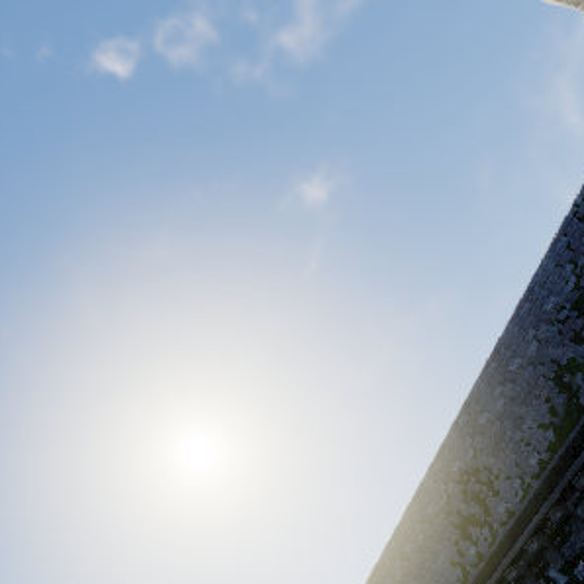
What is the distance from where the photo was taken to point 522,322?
14351 millimetres

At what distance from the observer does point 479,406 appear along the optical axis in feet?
49.6

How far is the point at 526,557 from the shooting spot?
47.8ft

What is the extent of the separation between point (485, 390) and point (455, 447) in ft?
5.51

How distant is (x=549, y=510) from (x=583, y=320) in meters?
4.17

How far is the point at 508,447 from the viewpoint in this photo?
14475 mm

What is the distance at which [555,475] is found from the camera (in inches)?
537

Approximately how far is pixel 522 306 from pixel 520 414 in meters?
2.36

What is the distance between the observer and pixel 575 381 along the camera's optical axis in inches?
527

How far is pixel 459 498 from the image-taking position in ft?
50.7

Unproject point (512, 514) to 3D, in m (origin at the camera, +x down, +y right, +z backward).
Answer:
(5.22, 5.06, -14.33)

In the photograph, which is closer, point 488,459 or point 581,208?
point 581,208

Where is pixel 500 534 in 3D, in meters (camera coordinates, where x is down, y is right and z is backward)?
(5.79, 4.91, -14.54)

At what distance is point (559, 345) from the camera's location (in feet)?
44.9

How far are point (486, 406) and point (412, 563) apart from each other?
5.12 m

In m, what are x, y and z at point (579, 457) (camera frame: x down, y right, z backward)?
(3.57, 5.93, -13.34)

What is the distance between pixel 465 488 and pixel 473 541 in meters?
1.33

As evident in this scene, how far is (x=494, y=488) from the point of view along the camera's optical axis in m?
14.7

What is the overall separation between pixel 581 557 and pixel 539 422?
3.13 meters
